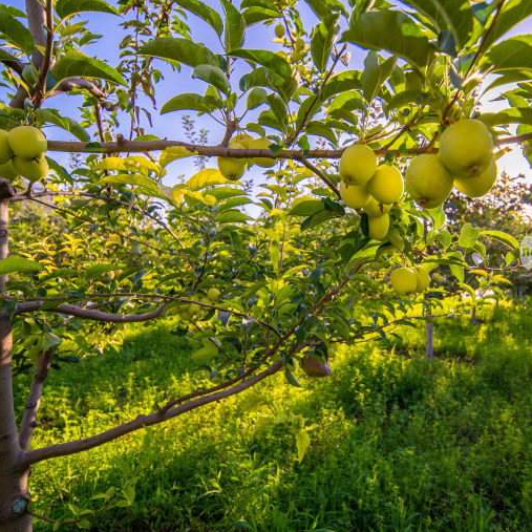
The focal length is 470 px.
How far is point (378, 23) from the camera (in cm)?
44.5
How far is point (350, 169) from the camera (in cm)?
54.4
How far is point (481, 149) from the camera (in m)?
0.48
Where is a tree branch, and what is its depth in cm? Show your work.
Location: (198, 396)
Opposite edges: (28, 465), (362, 263)
Size in pixels = sqrt((362 - 28)^2 + (465 - 263)^2) = 390 px
Real size ≈ 77.1 cm
Distance = focal length * real size / size in pixels = 470 * 77.1 / 390 = 92.9 cm
